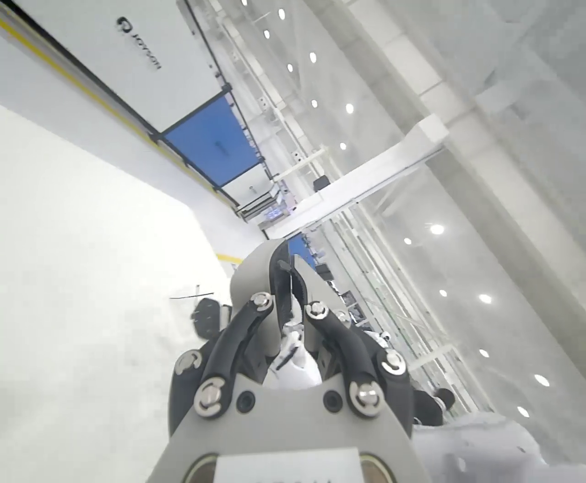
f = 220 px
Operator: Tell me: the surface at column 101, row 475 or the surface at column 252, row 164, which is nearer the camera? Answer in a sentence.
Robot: The surface at column 101, row 475 is closest.
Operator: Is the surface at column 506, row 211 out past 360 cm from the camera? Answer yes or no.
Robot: No
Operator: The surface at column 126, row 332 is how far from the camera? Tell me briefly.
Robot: Estimated at 32 cm.
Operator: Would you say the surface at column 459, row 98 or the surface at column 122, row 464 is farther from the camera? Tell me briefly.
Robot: The surface at column 459, row 98.
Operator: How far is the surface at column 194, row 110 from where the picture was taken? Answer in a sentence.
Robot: The camera is 214 cm from the surface at column 194, row 110.
